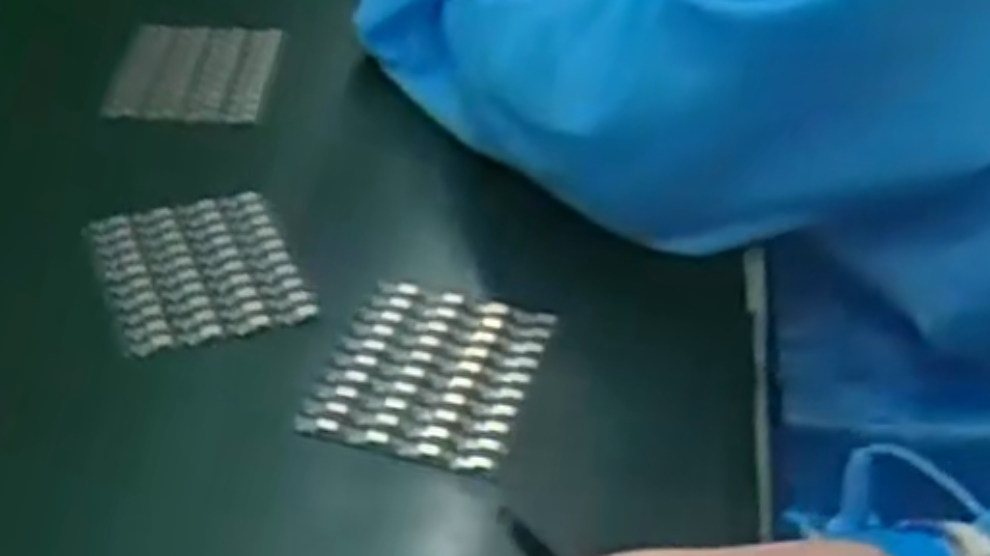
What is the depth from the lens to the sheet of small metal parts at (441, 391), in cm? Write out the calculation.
Edges: (333, 350), (526, 400)
Physical size across the view ~ 7.7 cm
Size in pixels = sqrt((526 - 333)**2 + (400 - 350)**2) = 199 px
Focal length ~ 1400 px
Distance = focal length * physical size / size in pixels = 1400 * 7.7 / 199 = 54.2 cm
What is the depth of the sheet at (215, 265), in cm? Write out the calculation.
Edges: (100, 291), (291, 253)
Physical size across the view ~ 8.2 cm
Size in pixels = sqrt((291 - 100)**2 + (291 - 253)**2) = 195 px
Distance = focal length * physical size / size in pixels = 1400 * 8.2 / 195 = 58.9 cm
